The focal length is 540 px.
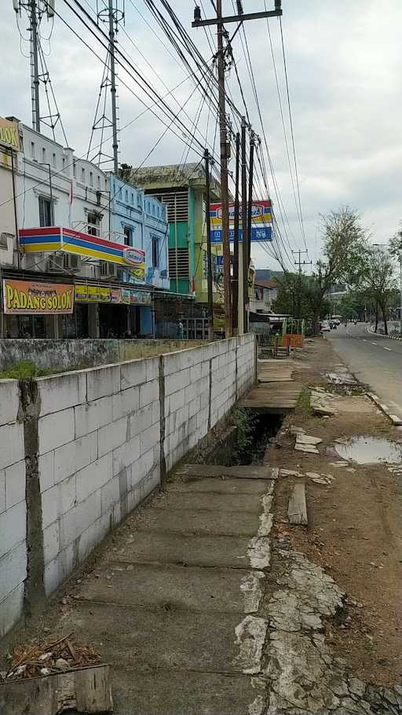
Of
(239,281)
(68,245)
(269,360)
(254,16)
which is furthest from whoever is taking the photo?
(269,360)

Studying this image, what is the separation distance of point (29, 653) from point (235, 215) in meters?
15.2

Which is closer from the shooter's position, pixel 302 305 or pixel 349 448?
pixel 349 448

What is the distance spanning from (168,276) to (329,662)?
2603 cm

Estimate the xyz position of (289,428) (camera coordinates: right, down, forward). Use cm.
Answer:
(174, 140, 1062)

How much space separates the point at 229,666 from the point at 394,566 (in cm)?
207

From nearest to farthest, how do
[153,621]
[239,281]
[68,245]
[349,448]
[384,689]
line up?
[384,689]
[153,621]
[349,448]
[68,245]
[239,281]

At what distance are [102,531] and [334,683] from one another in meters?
2.26

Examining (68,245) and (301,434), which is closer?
(301,434)

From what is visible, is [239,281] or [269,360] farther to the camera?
[269,360]

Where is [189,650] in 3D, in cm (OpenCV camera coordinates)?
(-7, 170, 313)

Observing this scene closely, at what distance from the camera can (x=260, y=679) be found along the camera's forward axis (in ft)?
9.44

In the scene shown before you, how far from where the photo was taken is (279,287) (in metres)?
68.3

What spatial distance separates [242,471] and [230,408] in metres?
4.67

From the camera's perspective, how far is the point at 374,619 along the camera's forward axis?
11.9 ft

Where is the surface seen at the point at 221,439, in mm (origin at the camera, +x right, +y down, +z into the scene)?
(389, 1532, 10086)

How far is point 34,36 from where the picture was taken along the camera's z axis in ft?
50.9

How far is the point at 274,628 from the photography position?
336 cm

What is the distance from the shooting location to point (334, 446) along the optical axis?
918 centimetres

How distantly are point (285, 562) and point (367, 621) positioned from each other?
2.85ft

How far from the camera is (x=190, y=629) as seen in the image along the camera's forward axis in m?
3.34

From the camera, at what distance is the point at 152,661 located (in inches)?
119

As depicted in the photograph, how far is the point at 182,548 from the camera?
459 cm
